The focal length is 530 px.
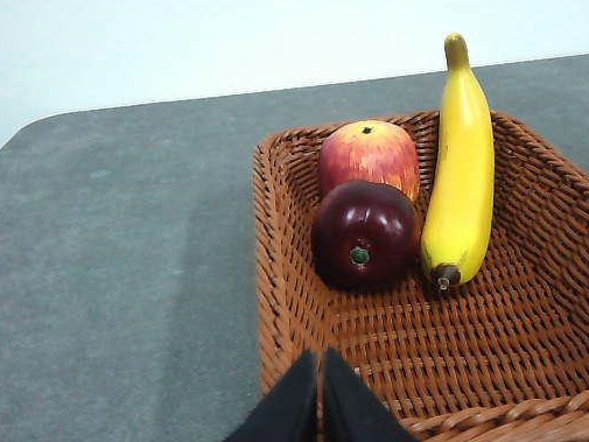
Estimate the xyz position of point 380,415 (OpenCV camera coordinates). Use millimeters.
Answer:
(15, 33, 88)

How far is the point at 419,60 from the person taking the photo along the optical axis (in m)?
0.693

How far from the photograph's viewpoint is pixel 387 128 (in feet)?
1.156

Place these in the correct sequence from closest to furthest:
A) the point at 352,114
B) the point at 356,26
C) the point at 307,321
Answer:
the point at 307,321 < the point at 352,114 < the point at 356,26

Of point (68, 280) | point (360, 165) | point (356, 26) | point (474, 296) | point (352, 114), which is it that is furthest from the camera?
point (356, 26)

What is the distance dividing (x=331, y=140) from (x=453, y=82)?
0.108m

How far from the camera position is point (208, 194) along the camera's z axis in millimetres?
462

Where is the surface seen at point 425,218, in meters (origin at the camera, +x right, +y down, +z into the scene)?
(0.080, -0.001, 0.321)

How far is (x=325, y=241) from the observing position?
0.295 meters

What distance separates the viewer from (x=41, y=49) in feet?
2.151

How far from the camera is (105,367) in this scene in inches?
11.58

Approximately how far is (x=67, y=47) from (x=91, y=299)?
16.72 inches

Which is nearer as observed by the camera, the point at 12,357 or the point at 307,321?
the point at 307,321

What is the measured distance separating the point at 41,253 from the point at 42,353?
117 mm

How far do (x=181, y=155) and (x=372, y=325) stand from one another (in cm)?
32.5

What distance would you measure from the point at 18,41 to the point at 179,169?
30.1cm

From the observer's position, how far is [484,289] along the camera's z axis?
0.305 meters

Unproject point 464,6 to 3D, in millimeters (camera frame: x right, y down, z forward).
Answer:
(213, -268, 664)

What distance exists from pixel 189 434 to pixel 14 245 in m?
0.248

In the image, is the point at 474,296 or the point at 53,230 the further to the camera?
the point at 53,230

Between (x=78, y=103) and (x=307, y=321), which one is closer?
(x=307, y=321)

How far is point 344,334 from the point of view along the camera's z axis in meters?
0.285

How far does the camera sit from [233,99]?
0.693 metres
